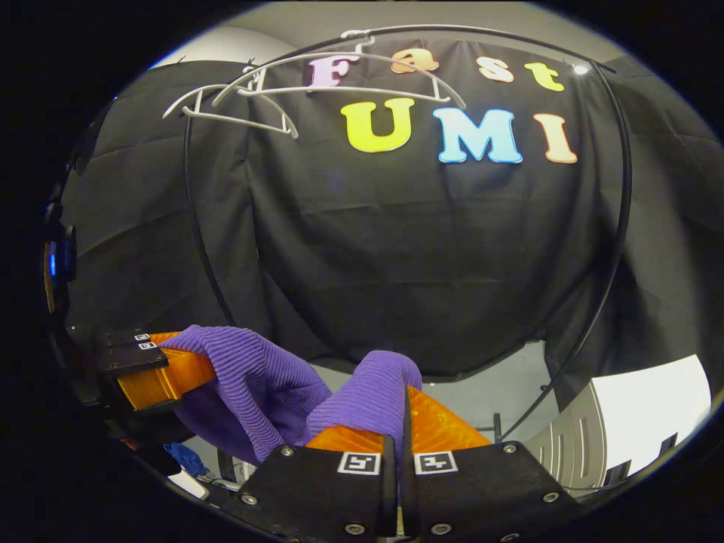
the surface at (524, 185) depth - 73.3 centimetres
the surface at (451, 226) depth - 86.4 centimetres
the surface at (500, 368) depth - 101.5 centimetres
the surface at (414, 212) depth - 88.0 centimetres
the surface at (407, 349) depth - 109.4 centimetres
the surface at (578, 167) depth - 61.0 centimetres
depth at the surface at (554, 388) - 77.4 centimetres
